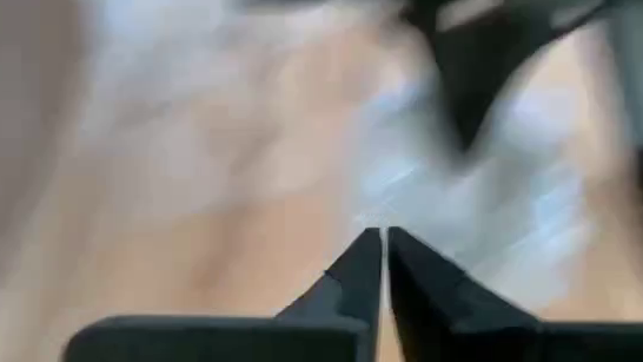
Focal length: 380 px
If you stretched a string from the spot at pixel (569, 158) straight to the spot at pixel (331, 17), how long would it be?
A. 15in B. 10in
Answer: B
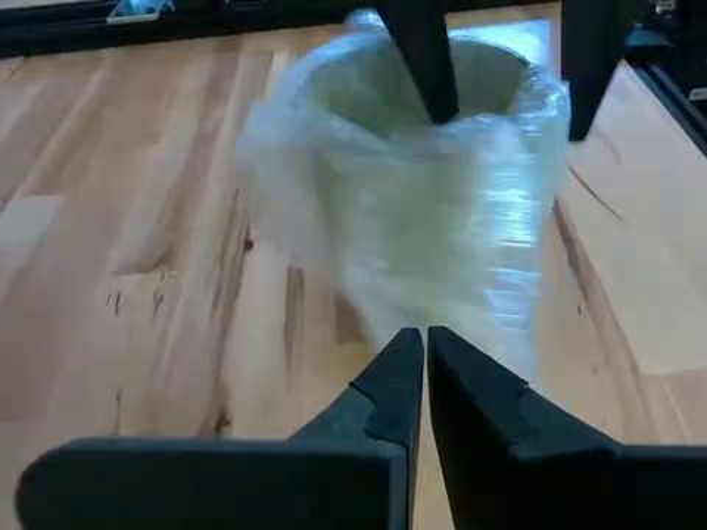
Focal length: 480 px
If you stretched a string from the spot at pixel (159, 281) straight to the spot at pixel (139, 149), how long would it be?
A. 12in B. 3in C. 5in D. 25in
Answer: C
